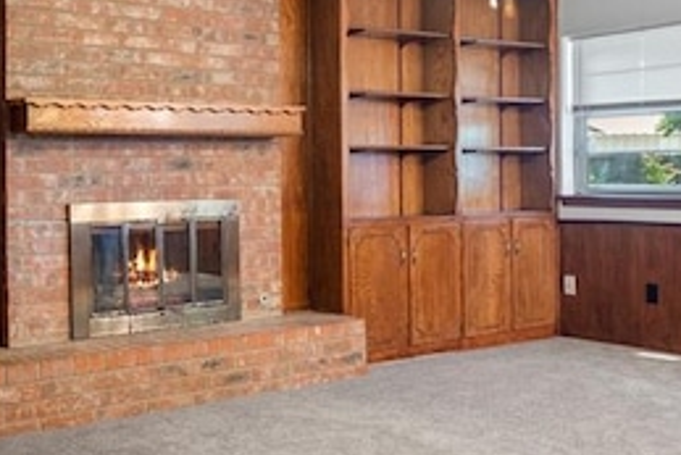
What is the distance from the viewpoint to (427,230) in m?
6.19

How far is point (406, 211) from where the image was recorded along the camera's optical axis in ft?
21.1

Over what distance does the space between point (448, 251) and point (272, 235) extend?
1.24 meters

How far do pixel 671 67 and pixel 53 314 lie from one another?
418 cm

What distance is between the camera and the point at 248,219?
561 centimetres

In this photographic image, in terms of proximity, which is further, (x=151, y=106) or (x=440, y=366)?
(x=440, y=366)

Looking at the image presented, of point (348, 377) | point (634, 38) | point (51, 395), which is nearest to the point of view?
point (51, 395)

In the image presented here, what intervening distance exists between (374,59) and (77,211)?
2319mm

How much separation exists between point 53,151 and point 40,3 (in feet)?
2.50

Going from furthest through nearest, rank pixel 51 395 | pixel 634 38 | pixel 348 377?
pixel 634 38, pixel 348 377, pixel 51 395

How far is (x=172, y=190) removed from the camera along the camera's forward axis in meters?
5.29

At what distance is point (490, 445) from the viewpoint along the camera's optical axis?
13.9ft

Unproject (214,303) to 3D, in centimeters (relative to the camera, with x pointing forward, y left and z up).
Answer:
(543, 72, -43)

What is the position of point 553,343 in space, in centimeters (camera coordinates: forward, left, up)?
(669, -140, -76)

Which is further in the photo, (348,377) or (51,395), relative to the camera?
(348,377)

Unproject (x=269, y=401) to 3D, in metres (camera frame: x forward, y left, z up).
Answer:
(4.97, 0.37, -0.87)

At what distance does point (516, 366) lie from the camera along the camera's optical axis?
5879mm

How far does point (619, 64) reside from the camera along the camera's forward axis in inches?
263

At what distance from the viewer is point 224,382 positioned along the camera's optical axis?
499cm

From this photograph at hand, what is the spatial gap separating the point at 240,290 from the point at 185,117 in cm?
112

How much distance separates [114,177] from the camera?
16.6 feet

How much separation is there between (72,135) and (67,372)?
120cm

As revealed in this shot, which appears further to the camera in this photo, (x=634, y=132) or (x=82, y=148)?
(x=634, y=132)
